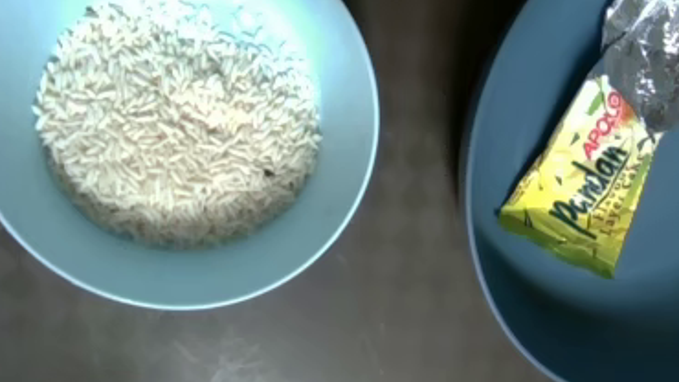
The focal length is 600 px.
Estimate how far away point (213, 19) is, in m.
0.211
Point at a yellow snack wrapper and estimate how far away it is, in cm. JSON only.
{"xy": [569, 208], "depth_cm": 25.9}
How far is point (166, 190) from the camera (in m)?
0.211
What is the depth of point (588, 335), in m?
0.272
